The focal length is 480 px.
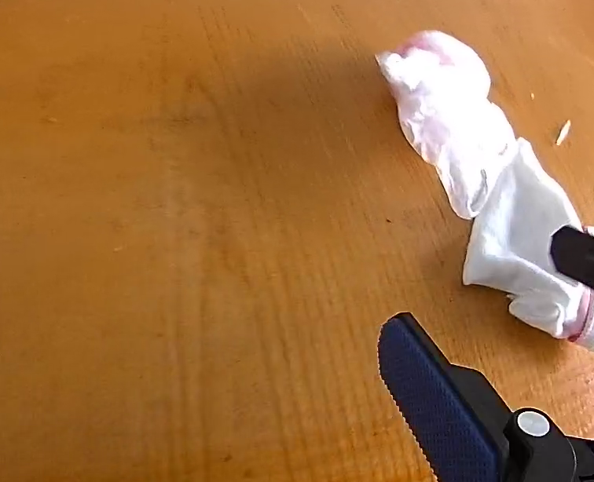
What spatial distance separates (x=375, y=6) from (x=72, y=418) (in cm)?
29.9

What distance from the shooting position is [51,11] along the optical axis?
0.253 m

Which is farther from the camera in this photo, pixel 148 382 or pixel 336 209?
pixel 336 209

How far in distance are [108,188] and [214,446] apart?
0.389 ft

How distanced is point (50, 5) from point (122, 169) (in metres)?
0.151

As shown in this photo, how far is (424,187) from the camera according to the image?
232mm

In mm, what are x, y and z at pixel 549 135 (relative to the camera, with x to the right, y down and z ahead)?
(162, -60, 272)

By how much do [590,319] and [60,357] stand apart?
0.223 metres

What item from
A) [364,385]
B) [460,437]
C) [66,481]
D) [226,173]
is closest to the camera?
[460,437]

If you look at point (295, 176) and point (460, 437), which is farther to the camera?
point (295, 176)

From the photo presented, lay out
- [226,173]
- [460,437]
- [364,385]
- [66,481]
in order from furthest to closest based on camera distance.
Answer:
[226,173]
[364,385]
[66,481]
[460,437]

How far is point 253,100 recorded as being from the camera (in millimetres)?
239

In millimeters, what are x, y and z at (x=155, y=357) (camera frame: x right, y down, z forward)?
(-51, 44, 171)

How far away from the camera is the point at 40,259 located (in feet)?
0.589

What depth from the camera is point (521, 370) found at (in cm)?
19.5

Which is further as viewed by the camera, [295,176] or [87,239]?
[295,176]

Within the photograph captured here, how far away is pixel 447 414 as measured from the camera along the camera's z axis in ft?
0.282

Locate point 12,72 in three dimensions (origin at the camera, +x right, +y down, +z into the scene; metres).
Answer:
(-0.154, -0.093, 0.224)

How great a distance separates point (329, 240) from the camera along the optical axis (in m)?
0.208

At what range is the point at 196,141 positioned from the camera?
0.221m

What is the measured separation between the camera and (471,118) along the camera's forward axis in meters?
0.203

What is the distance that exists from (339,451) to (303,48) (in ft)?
0.695

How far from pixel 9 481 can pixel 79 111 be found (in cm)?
17.5
